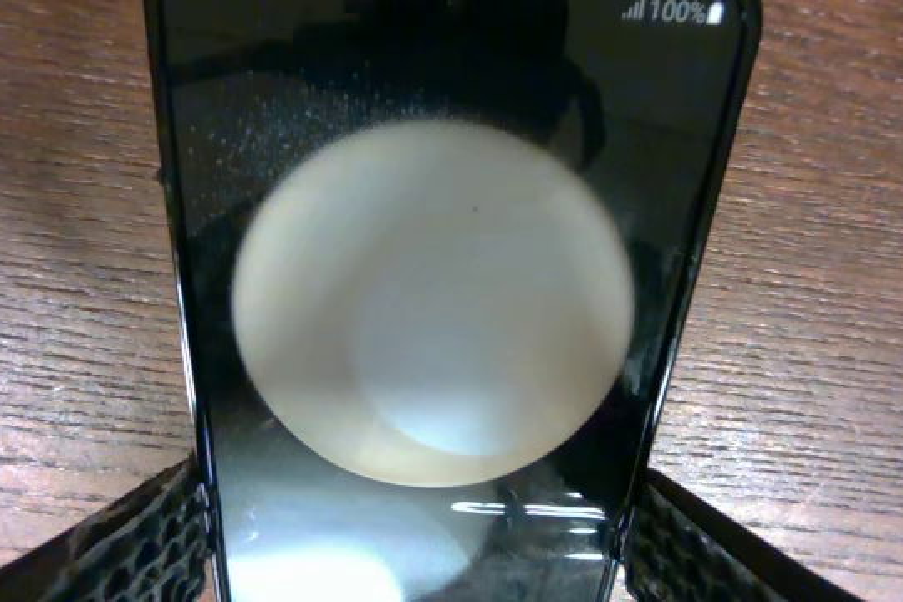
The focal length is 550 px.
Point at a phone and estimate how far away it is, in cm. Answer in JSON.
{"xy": [606, 77], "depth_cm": 6.4}
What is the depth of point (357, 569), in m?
0.10
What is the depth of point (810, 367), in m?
0.09
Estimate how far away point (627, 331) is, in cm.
7.7
